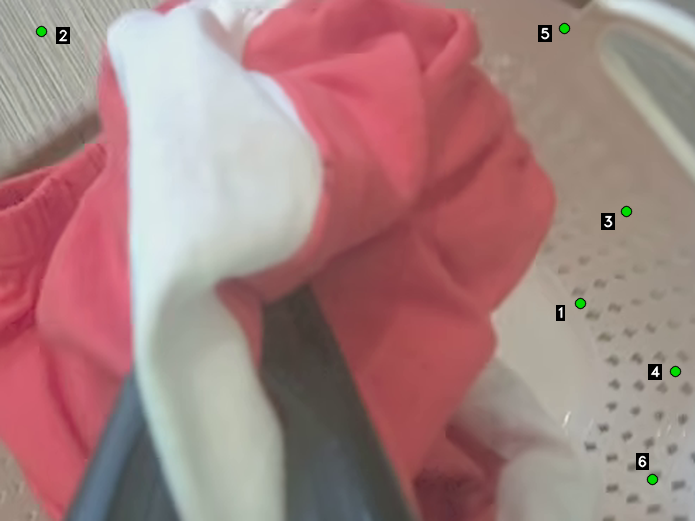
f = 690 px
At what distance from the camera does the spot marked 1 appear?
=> roughly 13.5 inches
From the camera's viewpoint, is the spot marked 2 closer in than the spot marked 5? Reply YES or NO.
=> NO
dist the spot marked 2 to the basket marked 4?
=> roughly 14.2 inches
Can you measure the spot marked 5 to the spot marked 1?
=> roughly 5.8 inches
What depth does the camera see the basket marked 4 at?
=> roughly 11.6 inches
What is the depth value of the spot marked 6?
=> roughly 11.2 inches
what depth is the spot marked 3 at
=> roughly 11.0 inches
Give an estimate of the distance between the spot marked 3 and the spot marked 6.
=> roughly 4.0 inches
